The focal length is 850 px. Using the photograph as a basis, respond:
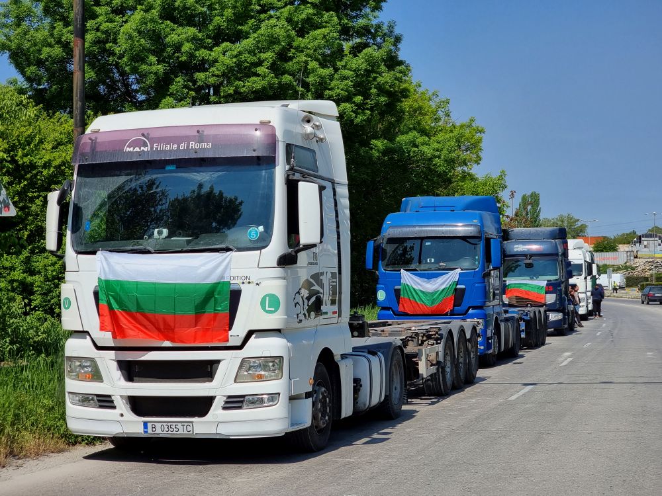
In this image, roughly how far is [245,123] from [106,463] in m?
3.55

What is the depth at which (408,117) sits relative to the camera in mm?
39344

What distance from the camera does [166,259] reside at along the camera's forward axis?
7.66 metres

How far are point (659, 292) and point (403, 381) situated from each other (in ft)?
224

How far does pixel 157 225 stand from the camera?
7.95m

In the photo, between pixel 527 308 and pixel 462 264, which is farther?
pixel 527 308

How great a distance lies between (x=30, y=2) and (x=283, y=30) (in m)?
9.85

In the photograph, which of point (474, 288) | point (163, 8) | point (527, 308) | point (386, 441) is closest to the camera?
point (386, 441)

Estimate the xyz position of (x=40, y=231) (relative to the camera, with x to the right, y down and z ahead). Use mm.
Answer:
(-6215, -346, 18141)

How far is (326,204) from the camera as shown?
29.5 feet

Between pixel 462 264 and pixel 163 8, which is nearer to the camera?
pixel 462 264

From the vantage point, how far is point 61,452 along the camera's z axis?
8.75 metres

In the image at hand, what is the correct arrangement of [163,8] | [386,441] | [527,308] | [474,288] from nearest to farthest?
1. [386,441]
2. [474,288]
3. [527,308]
4. [163,8]

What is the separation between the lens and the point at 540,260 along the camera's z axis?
2908 centimetres

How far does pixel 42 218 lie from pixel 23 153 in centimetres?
139

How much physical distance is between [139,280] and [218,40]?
23009 mm

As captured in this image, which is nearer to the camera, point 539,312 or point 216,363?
point 216,363

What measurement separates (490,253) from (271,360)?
9643mm

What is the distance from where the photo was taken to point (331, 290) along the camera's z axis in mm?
9008

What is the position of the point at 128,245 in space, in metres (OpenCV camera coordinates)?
(-1.90, -0.03, 7.94)

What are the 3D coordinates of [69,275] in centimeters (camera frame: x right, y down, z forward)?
(-249, 26, 806)

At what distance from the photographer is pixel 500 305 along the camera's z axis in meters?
18.3

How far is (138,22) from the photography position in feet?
91.2
